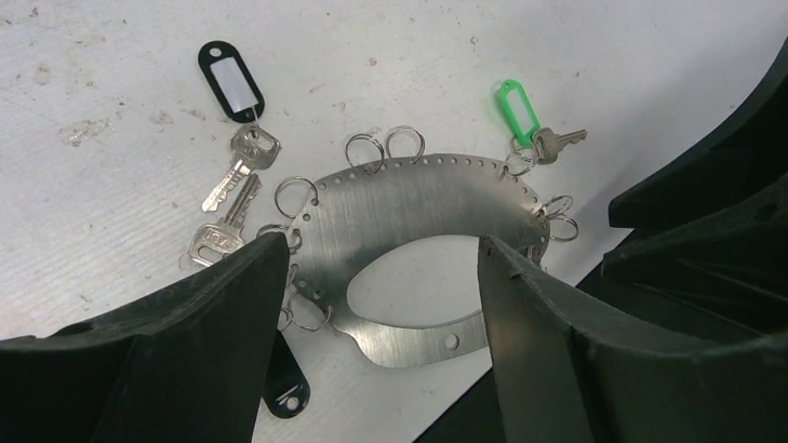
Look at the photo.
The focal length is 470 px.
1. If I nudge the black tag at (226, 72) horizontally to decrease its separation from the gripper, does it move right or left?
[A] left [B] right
B
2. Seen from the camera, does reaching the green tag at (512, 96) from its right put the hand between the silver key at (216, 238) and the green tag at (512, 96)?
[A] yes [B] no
B
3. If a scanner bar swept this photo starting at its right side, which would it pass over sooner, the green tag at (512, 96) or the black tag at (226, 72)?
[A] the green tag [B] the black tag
A
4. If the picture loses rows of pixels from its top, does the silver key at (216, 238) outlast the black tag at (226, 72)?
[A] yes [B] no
A
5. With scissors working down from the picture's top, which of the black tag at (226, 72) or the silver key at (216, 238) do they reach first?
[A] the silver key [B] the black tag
B
